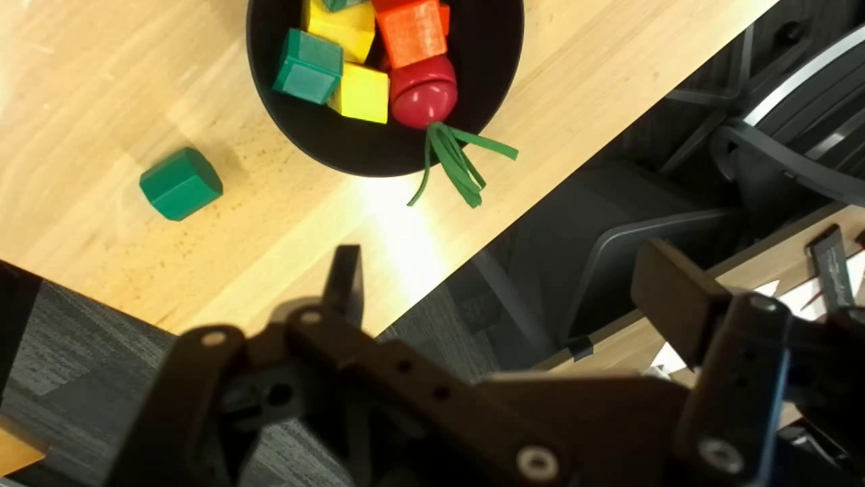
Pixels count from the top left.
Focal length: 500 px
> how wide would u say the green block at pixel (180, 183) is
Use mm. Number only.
48
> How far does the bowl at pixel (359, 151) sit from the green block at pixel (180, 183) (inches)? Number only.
4.8
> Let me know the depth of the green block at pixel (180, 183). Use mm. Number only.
335
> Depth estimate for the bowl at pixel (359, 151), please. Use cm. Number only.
34.6
